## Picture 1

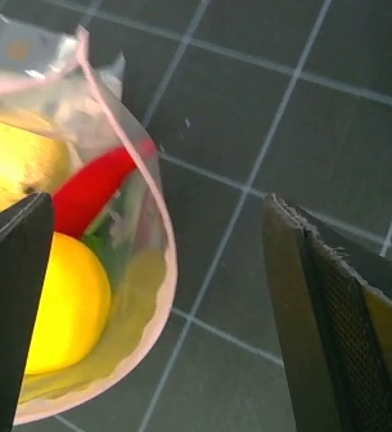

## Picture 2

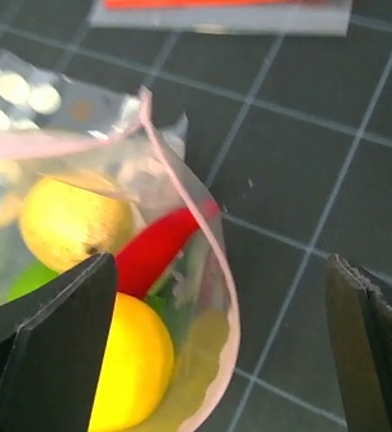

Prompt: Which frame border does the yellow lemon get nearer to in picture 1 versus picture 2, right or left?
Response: left

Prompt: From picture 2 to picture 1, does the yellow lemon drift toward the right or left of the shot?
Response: left

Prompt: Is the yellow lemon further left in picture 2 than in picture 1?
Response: no

